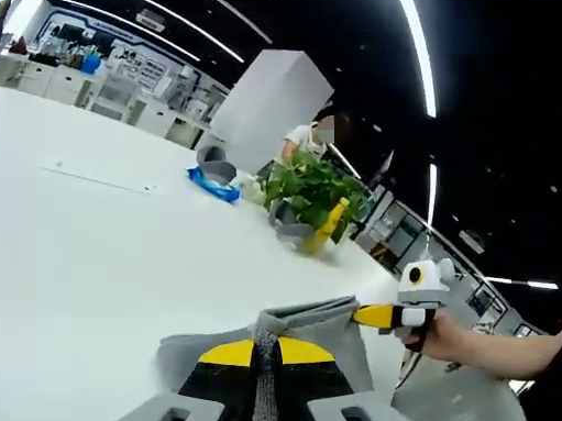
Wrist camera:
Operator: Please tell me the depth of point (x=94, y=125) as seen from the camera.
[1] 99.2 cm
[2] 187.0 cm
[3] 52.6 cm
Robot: 3
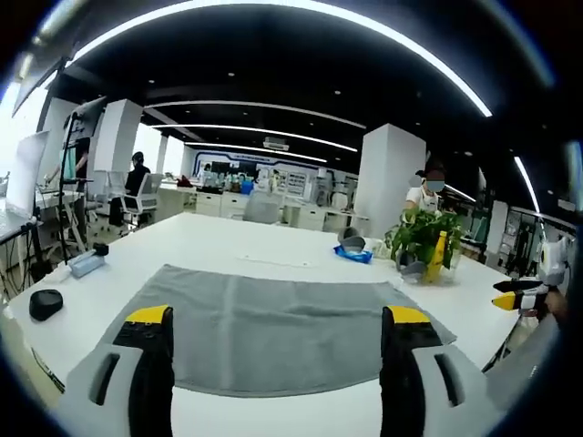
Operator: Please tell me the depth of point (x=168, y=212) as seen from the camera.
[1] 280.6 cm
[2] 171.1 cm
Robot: 1
